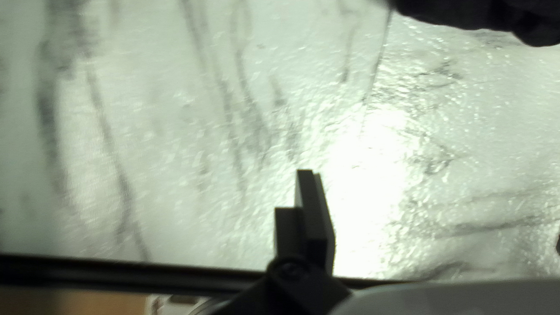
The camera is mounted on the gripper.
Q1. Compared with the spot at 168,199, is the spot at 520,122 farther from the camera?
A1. yes

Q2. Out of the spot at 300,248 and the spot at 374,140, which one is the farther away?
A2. the spot at 374,140

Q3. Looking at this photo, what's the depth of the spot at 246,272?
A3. 0.427 m

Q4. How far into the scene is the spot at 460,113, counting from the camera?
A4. 0.436 m

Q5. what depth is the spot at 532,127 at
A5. 0.458 m

